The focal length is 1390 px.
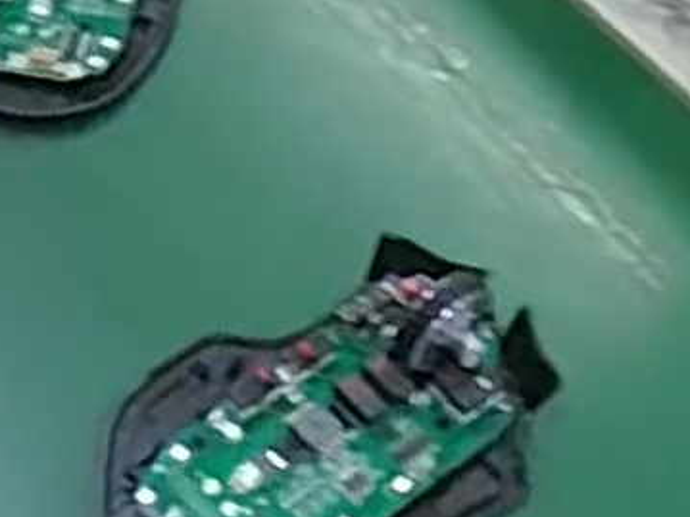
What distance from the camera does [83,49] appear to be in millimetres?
389

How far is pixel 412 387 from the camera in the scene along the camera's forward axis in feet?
1.098

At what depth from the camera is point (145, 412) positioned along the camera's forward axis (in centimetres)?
32.8

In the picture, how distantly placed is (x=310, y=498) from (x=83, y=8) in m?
0.164

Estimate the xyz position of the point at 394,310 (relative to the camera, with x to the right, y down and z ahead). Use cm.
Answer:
(1.2, 1.3, 34.2)

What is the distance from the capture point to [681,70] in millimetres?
424

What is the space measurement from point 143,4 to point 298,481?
0.526ft

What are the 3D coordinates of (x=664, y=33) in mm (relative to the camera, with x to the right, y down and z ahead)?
(94, -67, 431)

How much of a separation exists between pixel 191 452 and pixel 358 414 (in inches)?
1.61

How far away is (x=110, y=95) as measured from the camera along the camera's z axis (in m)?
0.390

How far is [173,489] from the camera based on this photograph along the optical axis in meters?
0.313

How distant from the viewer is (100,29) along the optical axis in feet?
1.295

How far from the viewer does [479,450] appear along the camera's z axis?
1.092 feet

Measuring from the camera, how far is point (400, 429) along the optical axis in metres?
0.329

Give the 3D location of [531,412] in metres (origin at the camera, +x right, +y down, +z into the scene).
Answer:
(0.044, 0.037, 0.342)
